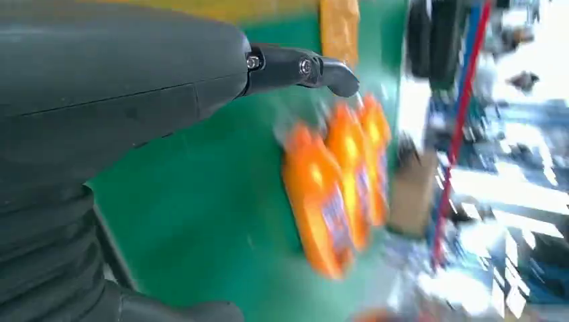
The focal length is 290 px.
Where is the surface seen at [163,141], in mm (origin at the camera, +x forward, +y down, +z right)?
(237, -17, -104)

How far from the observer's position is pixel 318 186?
0.351 m

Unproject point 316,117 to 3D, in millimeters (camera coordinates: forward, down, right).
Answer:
(443, -69, 41)

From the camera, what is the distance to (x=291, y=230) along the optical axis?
44.2 centimetres

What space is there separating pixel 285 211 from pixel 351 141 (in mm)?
139

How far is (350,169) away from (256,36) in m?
0.230

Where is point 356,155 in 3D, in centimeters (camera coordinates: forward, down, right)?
(43.0, -1.0, 10.0)

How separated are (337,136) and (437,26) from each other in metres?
0.639

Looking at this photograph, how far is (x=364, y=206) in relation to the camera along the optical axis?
0.498m

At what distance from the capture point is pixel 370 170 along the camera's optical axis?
507mm

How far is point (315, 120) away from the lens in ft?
1.447

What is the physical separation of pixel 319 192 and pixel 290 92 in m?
0.134

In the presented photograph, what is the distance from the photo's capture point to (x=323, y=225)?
380 millimetres

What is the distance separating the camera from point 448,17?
0.799 m

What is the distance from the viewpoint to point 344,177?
1.393 ft

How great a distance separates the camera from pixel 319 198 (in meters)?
0.358

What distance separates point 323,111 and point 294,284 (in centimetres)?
29.2
